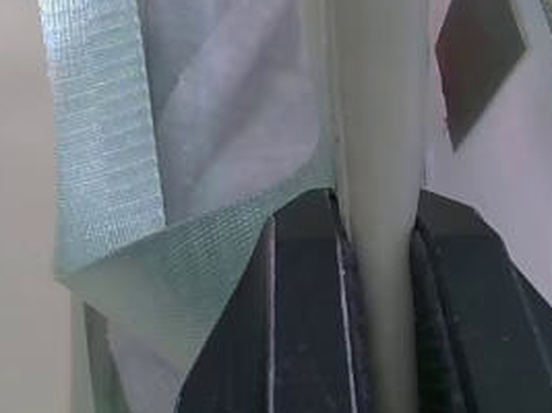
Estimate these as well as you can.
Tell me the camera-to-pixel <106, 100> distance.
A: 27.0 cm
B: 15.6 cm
B
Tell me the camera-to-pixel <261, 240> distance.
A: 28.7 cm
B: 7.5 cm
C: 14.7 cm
B
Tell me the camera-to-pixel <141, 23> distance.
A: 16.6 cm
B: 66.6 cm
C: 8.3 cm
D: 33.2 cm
A
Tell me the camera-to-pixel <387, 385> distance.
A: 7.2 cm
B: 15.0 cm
A
